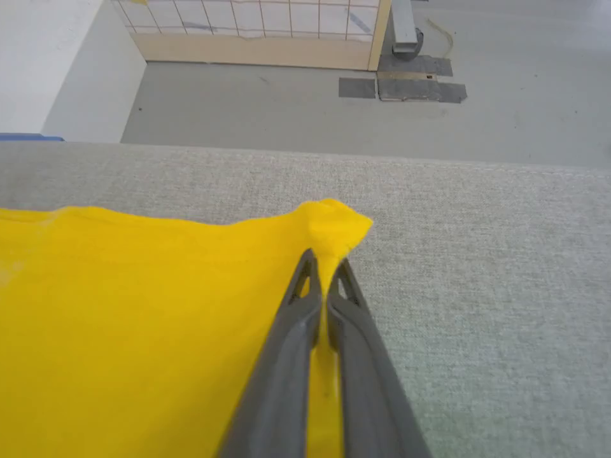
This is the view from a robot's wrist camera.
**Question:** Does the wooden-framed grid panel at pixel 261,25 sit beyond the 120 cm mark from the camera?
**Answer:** Nope

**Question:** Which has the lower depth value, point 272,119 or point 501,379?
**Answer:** point 501,379

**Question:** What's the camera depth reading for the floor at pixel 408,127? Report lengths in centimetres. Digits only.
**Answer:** 58.1

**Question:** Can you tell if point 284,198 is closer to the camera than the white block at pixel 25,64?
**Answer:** Yep

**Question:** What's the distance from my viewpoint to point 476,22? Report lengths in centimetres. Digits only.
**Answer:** 67.3

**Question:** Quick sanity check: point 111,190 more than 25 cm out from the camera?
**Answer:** Nope

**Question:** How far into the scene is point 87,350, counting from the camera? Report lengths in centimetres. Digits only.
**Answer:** 12.8

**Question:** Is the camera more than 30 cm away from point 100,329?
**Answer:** Nope

